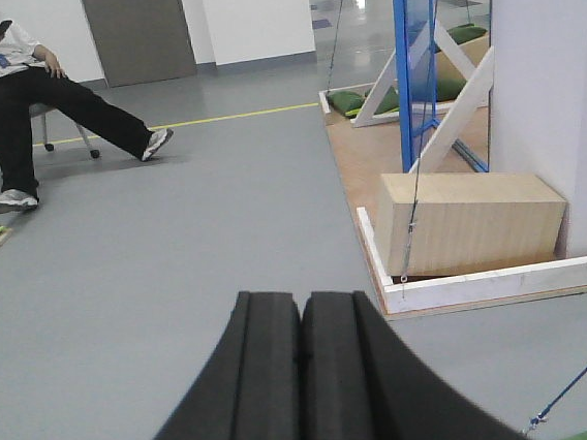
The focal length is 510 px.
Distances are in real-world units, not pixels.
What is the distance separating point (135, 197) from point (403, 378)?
2.645m

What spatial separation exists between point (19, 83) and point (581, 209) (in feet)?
9.006

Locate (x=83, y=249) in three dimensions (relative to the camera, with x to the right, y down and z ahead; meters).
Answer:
(-0.886, 0.123, 2.192)

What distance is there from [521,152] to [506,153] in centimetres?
12.4

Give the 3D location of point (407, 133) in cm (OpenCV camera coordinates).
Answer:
(45.6, -34.6, 202.7)

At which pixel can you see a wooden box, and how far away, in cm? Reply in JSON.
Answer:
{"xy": [472, 222], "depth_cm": 144.5}

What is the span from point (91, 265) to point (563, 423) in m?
1.683

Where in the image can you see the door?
[416,56]

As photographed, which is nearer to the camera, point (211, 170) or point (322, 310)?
point (322, 310)

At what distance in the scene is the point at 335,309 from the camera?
0.115 metres

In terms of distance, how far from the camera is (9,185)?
2617 millimetres

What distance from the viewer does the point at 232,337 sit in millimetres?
106

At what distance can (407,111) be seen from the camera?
197.9 cm

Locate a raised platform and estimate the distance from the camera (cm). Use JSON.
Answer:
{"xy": [358, 158], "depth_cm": 256.9}

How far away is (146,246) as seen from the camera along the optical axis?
6.966 ft

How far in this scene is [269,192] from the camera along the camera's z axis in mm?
2406

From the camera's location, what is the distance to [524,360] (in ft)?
4.198

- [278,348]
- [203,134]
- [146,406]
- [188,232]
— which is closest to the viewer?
[278,348]

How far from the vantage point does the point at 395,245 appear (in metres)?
1.473

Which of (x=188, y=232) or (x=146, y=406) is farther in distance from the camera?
(x=188, y=232)

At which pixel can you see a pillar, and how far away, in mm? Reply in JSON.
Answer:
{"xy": [554, 97], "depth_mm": 1408}

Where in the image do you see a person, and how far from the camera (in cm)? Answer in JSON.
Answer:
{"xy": [22, 97], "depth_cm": 278.3}
